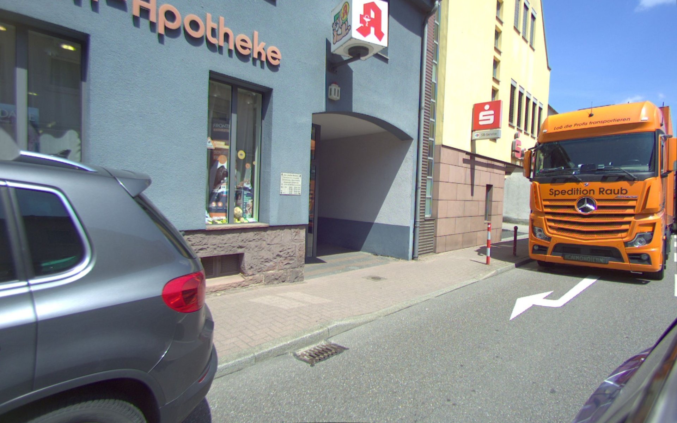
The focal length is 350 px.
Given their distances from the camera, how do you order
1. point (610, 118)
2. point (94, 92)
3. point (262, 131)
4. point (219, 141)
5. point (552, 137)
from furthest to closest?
point (552, 137), point (610, 118), point (262, 131), point (219, 141), point (94, 92)

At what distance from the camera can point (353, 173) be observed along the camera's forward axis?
10047 mm

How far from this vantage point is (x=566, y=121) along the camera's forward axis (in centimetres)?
830

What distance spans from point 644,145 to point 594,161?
1057 mm

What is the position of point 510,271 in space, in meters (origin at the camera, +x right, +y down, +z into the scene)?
(4.13, 1.45, 8.21)

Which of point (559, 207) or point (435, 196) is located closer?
point (559, 207)

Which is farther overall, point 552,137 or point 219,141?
point 552,137

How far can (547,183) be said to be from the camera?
8.32 m

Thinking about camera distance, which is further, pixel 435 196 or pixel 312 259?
pixel 435 196

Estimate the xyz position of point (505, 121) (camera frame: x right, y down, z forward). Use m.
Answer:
(6.44, -3.09, 13.12)

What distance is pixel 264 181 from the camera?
5.72 meters

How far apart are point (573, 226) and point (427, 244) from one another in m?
3.32

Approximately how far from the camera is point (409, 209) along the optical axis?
8716mm

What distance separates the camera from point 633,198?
723 cm

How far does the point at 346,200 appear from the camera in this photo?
10248 mm

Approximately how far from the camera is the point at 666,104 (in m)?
8.55

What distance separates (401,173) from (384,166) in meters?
0.58

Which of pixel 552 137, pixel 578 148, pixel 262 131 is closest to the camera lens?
pixel 262 131

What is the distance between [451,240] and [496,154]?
433 cm

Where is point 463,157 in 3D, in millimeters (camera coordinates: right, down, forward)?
(3939, -1467, 10687)

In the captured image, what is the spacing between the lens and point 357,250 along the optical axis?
9.80 meters

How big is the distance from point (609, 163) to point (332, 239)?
7.64m

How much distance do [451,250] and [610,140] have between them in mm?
4766
